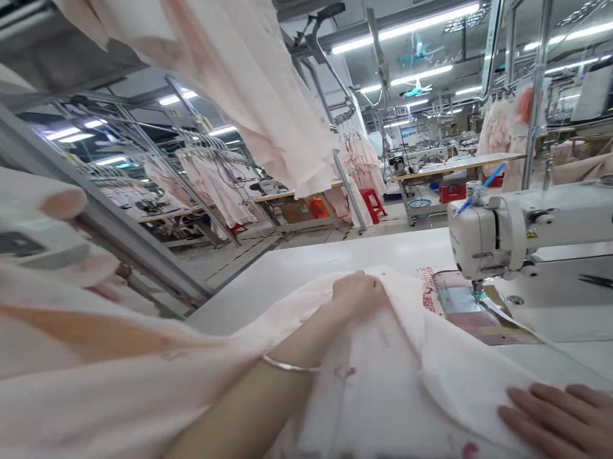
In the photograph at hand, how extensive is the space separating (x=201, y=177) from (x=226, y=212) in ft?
1.756

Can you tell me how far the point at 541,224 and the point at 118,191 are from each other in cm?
454.3

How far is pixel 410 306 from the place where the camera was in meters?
0.278

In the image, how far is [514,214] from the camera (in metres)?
0.133

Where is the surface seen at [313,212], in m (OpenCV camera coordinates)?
(0.122, -0.330, 3.156)

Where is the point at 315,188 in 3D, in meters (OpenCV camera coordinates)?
(0.026, -0.150, 0.583)

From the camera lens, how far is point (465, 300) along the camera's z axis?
0.893 feet

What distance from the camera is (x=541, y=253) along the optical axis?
28.7 centimetres

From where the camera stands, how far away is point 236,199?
252.4 cm

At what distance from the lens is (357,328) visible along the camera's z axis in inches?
12.31

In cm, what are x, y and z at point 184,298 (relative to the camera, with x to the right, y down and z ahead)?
(-28.2, 22.8, 63.0)

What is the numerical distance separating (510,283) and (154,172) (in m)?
3.412

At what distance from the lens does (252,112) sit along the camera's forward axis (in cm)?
43.4

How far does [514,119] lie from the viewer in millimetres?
1336

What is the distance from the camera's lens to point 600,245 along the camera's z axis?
245 millimetres
